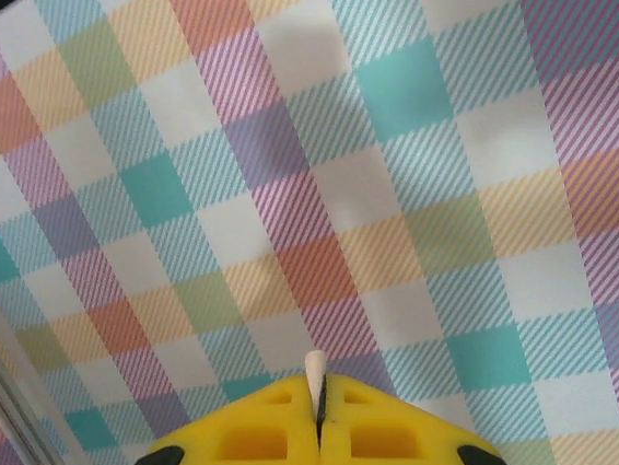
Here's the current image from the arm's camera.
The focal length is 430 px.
- Depth estimate for the spot at pixel (494, 163), please.
a: 227 mm
b: 157 mm
c: 472 mm
d: 327 mm
- c
- Depth estimate for the spot at pixel (506, 15), please.
a: 738 mm
b: 427 mm
- b
- Depth estimate for the spot at pixel (526, 263), please.
a: 1224 mm
b: 780 mm
c: 497 mm
d: 1921 mm
- c
- Depth estimate for the spot at pixel (471, 216), please.
a: 495 mm
b: 748 mm
- a
- Depth estimate for the spot at pixel (331, 164), please.
a: 2010 mm
b: 517 mm
c: 1019 mm
- b
- Depth estimate for the spot at pixel (77, 403), please.
a: 386 mm
b: 196 mm
c: 761 mm
d: 99 mm
- c
